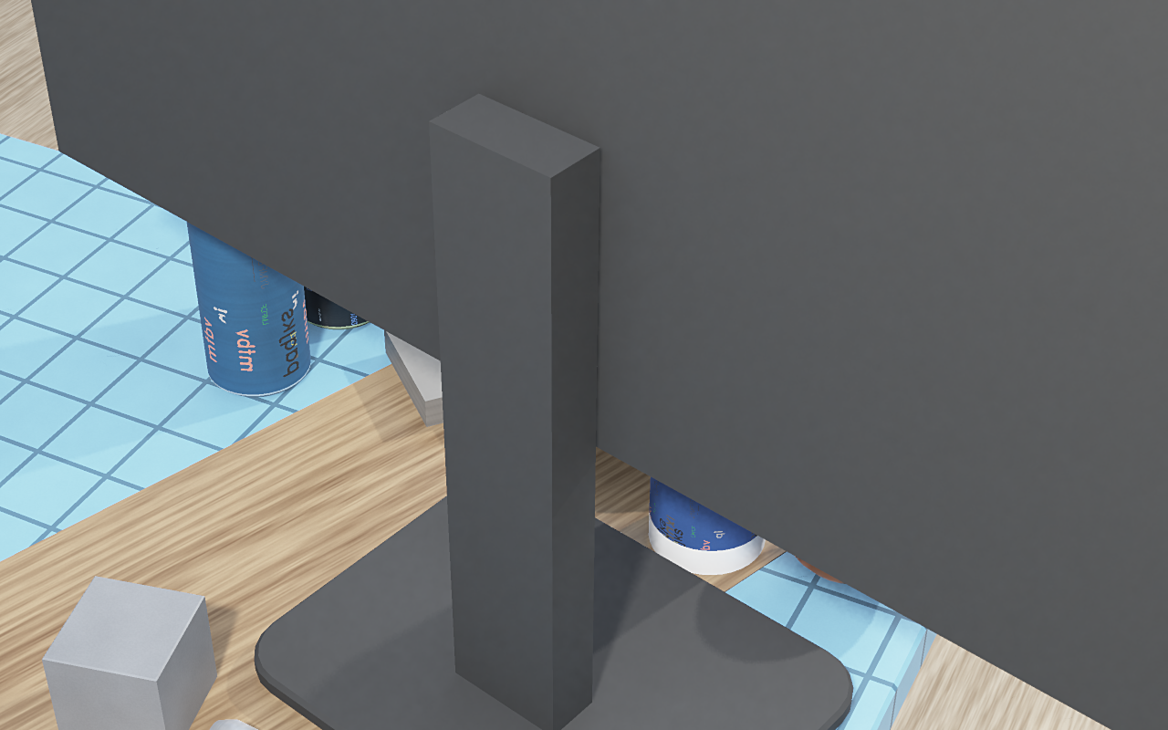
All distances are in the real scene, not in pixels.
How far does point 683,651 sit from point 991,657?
8.55 inches

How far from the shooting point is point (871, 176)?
0.573 metres

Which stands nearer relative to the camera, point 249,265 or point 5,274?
point 249,265

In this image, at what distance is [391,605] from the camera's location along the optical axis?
33.55 inches

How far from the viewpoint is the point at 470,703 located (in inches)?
31.77

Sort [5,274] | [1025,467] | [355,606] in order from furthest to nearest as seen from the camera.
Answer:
[5,274]
[355,606]
[1025,467]

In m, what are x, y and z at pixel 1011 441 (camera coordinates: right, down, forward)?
(0.130, 0.023, 0.586)

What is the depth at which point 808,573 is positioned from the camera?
886mm

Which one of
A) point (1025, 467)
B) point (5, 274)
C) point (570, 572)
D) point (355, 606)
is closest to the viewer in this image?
point (1025, 467)

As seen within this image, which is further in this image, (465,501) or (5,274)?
(5,274)

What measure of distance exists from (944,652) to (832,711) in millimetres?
1131

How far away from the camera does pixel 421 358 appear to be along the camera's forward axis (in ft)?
3.227

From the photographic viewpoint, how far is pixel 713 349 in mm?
656

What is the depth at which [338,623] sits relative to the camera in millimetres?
843

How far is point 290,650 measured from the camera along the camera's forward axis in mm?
830

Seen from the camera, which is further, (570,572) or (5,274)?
(5,274)

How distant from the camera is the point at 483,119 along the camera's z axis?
657mm

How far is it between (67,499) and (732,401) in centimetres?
39.9

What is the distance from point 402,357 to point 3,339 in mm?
219

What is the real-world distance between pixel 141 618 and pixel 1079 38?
463mm

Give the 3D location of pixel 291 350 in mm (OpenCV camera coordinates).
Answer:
(-148, -7, 974)

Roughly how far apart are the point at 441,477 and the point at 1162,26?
0.518 meters

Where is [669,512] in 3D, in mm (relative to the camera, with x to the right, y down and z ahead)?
(38, 67, 870)
